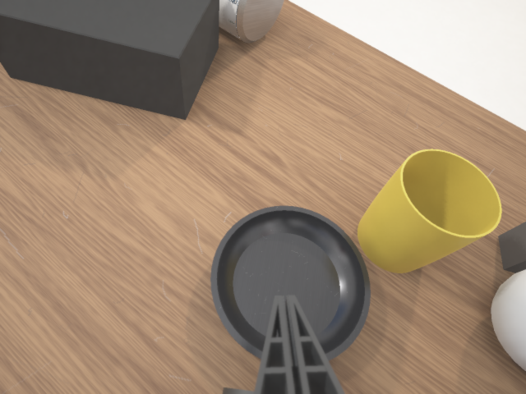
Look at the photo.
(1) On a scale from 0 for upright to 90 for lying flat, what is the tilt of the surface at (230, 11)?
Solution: approx. 3 deg
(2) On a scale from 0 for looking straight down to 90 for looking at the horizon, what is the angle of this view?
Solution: approx. 32 deg
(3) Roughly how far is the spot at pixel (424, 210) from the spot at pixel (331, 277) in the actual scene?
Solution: approx. 3 inches
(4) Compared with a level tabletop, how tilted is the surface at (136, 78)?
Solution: approx. 90 deg
